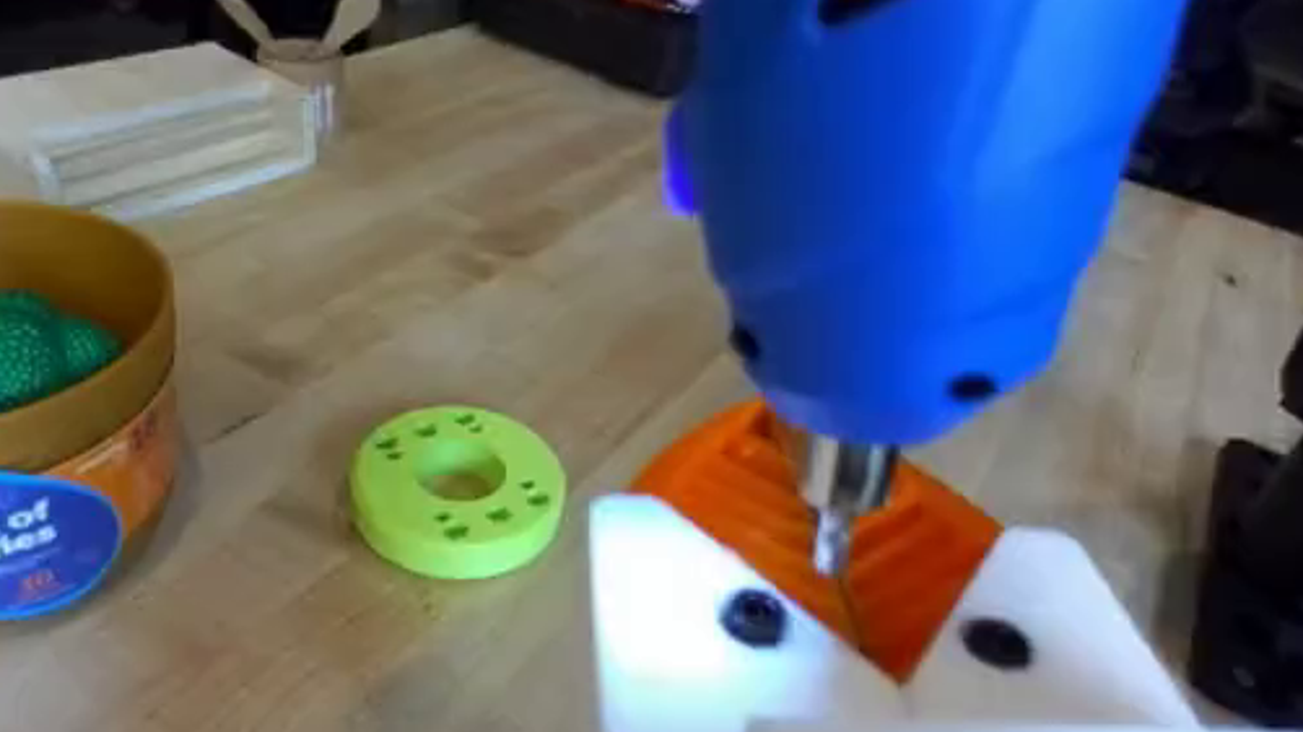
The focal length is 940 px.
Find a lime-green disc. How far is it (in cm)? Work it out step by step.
Position in the image: (458, 473)
Edges: (351, 491), (564, 491)
Span in the image = 564 - 351 = 213 px
Actual span ≈ 8.5 cm
Distance from the camera = focal length * actual span / span in the image = 940 * 8.5 / 213 = 37.5 cm
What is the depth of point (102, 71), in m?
0.586
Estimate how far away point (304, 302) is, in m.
0.512
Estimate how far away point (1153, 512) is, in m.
0.462
